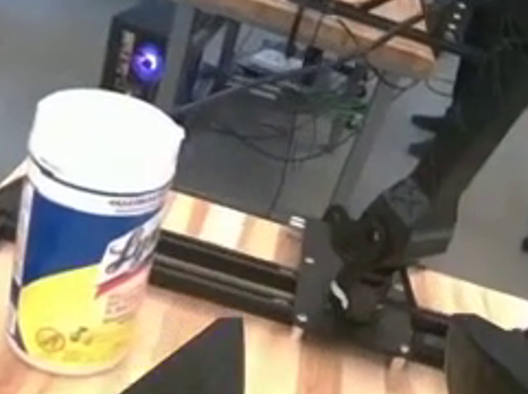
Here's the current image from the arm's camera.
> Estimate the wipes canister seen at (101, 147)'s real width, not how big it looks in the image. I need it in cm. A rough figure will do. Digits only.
10
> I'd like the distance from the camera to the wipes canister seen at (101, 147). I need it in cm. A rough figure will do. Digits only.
49
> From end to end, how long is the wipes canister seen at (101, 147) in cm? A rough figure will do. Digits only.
23
